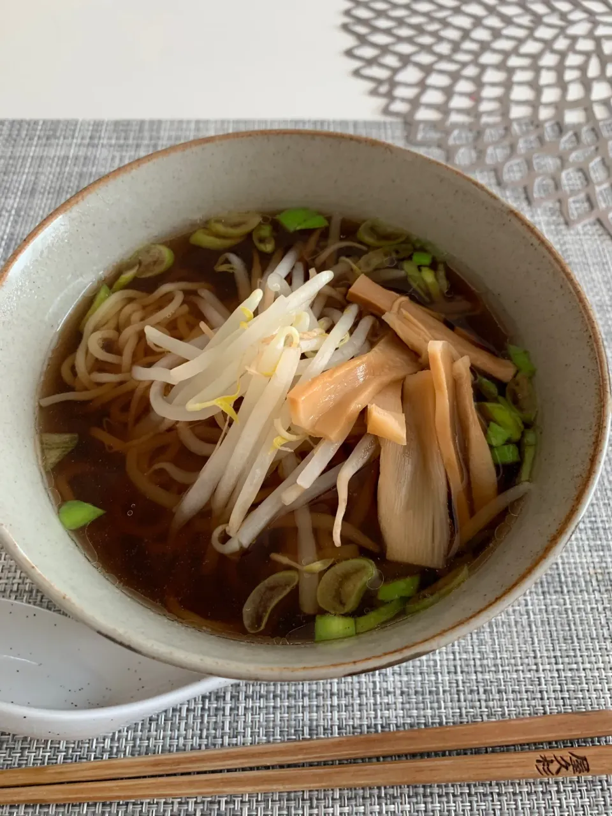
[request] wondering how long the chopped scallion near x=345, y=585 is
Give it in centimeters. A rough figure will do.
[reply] around 2 cm
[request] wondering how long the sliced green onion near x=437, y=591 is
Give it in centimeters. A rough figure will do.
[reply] around 2 cm
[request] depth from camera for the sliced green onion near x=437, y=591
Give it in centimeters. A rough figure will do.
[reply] It's 24 cm away.
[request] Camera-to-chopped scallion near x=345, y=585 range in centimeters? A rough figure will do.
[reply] I'd say 25 cm.
